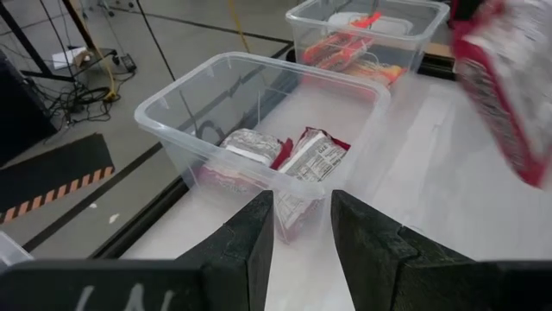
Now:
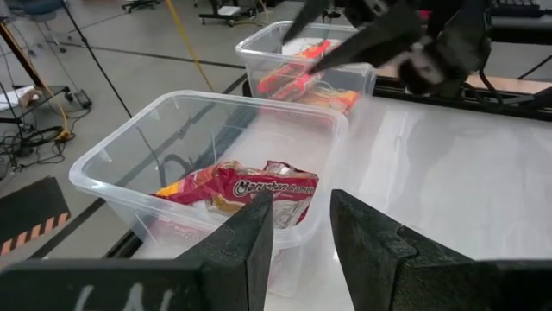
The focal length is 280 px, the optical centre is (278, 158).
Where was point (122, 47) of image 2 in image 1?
[165, 14]
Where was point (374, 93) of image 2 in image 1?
[419, 71]
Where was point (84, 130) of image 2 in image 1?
[127, 93]
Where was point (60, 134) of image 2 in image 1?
[108, 94]
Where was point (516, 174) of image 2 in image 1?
out of view
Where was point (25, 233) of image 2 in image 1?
[77, 181]
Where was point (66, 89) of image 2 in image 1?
[114, 52]
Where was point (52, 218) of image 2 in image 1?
[99, 170]
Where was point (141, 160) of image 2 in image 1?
[195, 113]
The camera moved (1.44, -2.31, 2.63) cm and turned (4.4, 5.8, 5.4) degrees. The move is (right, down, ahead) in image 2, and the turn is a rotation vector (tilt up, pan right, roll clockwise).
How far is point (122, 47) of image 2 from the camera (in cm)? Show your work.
Match in image 1: (165, 14)
Lens distortion: small
Corrected for the turn = (165, 14) rotated by (-4.4, -5.8, -5.4) degrees = (123, 46)
Parallax in x = 123 - 122 = 1 px, too small to triangulate
Depth: about 349.1 cm
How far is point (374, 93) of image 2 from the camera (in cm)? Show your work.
Match in image 1: (419, 71)
Lens distortion: small
Corrected for the turn = (419, 71) rotated by (-4.4, -5.8, -5.4) degrees = (375, 86)
Parallax in y = 86 - 93 = -7 px, too small to triangulate
Depth: about 62.3 cm
